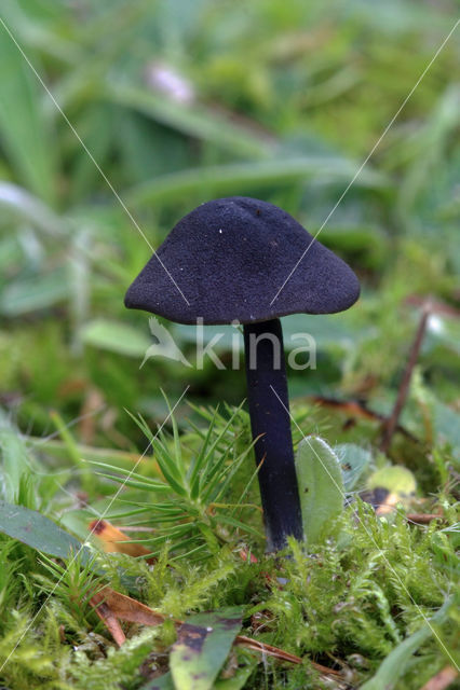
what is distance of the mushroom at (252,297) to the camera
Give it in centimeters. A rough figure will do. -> 10
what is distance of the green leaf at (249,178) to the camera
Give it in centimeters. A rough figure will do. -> 19
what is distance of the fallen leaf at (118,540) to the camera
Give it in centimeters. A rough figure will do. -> 11
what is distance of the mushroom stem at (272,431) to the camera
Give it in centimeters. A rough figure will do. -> 11
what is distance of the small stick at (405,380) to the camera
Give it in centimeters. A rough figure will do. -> 14
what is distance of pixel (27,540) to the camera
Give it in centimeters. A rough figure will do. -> 11
